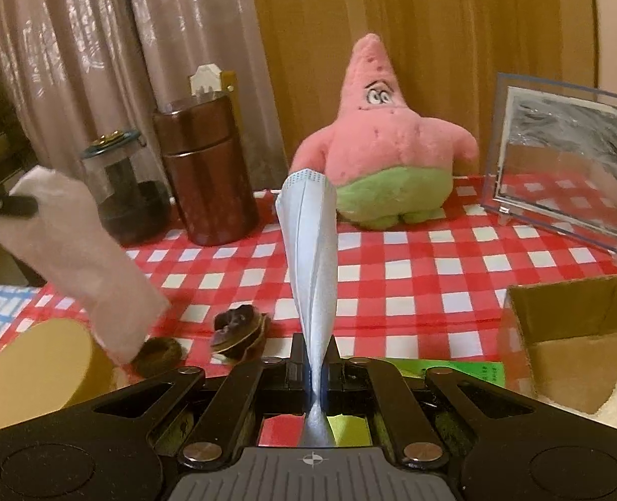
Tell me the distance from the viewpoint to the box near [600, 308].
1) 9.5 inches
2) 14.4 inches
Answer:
1
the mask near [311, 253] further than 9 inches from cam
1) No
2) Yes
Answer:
1
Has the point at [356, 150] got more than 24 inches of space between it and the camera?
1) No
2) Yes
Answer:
1
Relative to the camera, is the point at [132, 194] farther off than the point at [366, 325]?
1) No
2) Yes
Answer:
2
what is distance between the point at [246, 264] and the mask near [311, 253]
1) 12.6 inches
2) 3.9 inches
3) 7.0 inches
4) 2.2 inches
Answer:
1
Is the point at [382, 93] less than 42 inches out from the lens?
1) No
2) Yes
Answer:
2
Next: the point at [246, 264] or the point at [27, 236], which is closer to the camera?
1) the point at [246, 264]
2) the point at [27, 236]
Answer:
2
